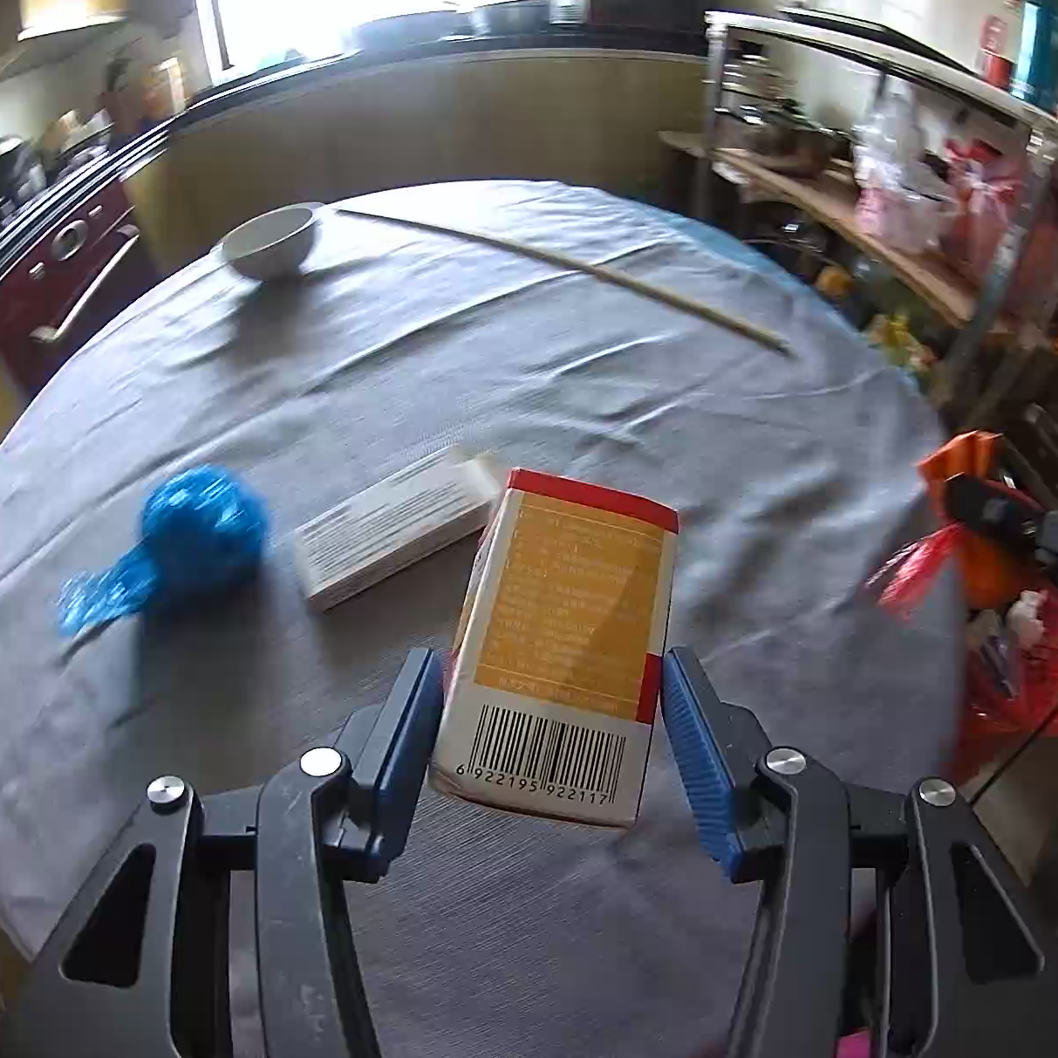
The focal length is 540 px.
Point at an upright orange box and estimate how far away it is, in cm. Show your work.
Location: (572, 605)
Endpoints: (457, 629), (661, 666)
Size in pixels = √((661 − 457)² + (666 − 629)²) = 207 px
True size ≈ 4.6 cm
Depth = focal length × true size ÷ size in pixels = 540 × 4.6 ÷ 207 = 12.0 cm
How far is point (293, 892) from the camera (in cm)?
5.0
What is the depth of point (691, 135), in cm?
120.1
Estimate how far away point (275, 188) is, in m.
1.12
